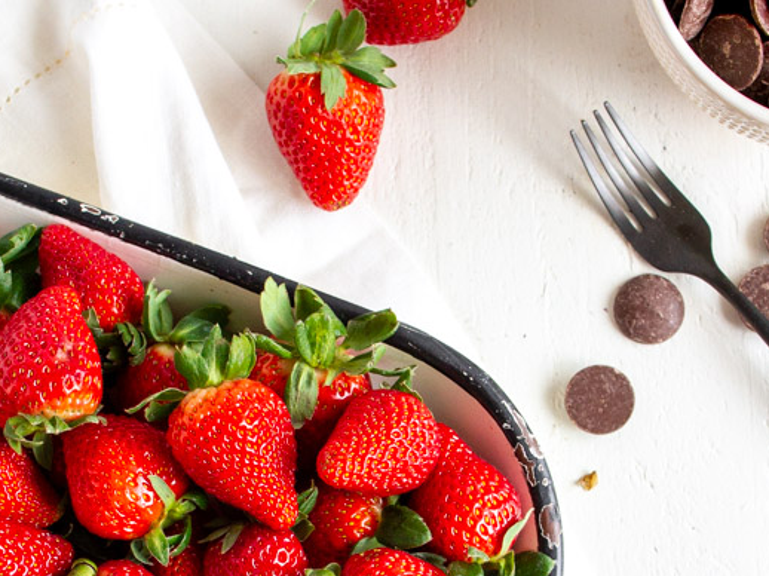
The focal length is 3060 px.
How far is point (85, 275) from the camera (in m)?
0.934
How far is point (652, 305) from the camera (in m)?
1.026
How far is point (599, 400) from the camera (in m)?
1.025
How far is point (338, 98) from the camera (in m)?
0.996
